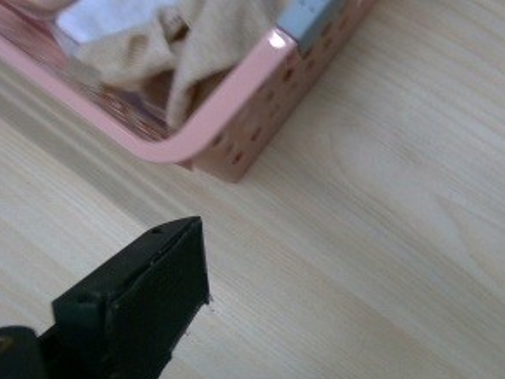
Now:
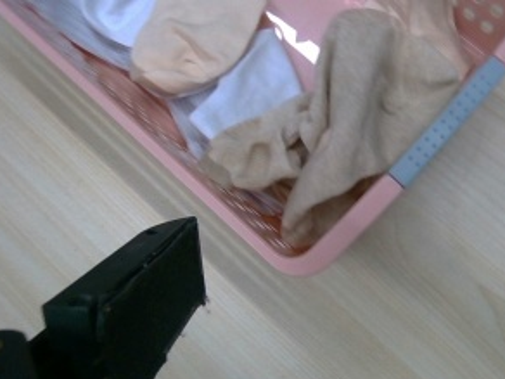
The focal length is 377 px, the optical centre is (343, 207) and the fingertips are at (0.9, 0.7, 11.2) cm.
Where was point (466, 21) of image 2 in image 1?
out of view
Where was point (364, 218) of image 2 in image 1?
[246, 82]
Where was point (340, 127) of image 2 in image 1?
out of view
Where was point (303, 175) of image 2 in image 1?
[180, 54]
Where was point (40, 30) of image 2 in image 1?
out of view
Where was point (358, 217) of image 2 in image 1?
[239, 80]
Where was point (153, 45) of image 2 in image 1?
out of view
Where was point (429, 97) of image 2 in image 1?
out of view
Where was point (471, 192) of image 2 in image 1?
[415, 91]
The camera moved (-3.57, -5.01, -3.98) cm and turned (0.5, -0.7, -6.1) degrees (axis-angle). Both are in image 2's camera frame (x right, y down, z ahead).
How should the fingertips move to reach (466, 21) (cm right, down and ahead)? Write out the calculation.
In image 1: out of view, so can't triangulate
Estimated depth ≈ 25.7 cm
Right of the camera = (x - centre x) * depth / focal length = (466 - 343) * 25.7 / 377 = 8.4 cm
Down from the camera = (y - centre y) * depth / focal length = (21 - 207) * 25.7 / 377 = -12.7 cm
Offset = (right, down, depth) - fingertips = (8.4, -12.7, 25.7) - (0.9, 0.7, 11.2) = (7.5, -13.4, 14.5) cm
Is that point where the fingertips would close? no
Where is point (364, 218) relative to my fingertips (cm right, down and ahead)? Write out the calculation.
In image 1: (246, 82)
Lens distortion: small
Without the rotation = (246, 82) rotated by (-0.5, 0.7, 6.1) degrees = (265, 77)
Shift in y = 77 - 218 = -141 px
Pixels from centre = 77 - 207 = -130 px
Depth = (focal length * move down - pixels from centre * move ahead) / shift = (377 * (-5.01) - (-130) * (-3.98)) / (-141) = (-1888.77 - 517.4) / (-141) = -2406.17 / (-141) = 17.1 cm
Right of the camera = (x - centre x) * depth / focal length = (364 - 343) * 17.1 / 377 = 1.0 cm
Down from the camera = (y - centre y) * depth / focal length = (218 - 207) * 17.1 / 377 = 0.5 cm
Offset = (right, down, depth) - fingertips = (1.0, 0.5, 17.1) - (0.9, 0.7, 11.2) = (0.1, -0.2, 5.9) cm
Is that point where the fingertips would close? no
